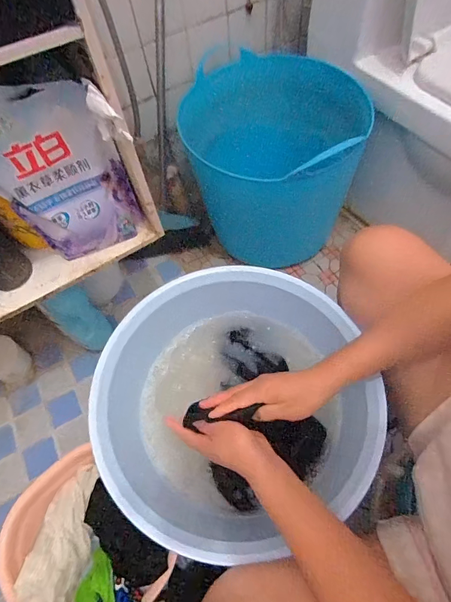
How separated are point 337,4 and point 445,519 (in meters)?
1.27

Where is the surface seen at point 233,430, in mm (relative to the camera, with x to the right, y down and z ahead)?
(10, 156, 408)

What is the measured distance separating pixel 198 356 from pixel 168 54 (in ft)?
2.31

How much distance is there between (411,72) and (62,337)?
3.147 feet

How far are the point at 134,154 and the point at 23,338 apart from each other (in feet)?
1.93

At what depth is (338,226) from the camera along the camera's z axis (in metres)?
1.03

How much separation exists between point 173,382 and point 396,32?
138.4 cm

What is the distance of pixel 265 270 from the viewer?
55.9cm

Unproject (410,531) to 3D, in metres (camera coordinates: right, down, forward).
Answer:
(0.221, 0.274, 0.405)

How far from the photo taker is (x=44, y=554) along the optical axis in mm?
565

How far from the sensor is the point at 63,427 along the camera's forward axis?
0.75 meters

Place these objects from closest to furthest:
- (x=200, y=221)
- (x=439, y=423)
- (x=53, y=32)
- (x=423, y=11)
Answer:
(x=53, y=32) < (x=439, y=423) < (x=200, y=221) < (x=423, y=11)

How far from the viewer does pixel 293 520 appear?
34.7 cm

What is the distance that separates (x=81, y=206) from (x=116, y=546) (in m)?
0.53

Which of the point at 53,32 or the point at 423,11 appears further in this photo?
the point at 423,11

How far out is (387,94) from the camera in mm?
673

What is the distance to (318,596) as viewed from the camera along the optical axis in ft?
1.00

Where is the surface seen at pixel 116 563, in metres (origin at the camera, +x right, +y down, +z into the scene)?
(-0.170, 0.408, 0.529)

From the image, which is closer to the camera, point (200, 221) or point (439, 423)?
point (439, 423)

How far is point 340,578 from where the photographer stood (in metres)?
0.31

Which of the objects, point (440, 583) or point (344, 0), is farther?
point (344, 0)

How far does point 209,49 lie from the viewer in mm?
845

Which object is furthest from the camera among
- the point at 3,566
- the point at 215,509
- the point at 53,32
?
the point at 3,566
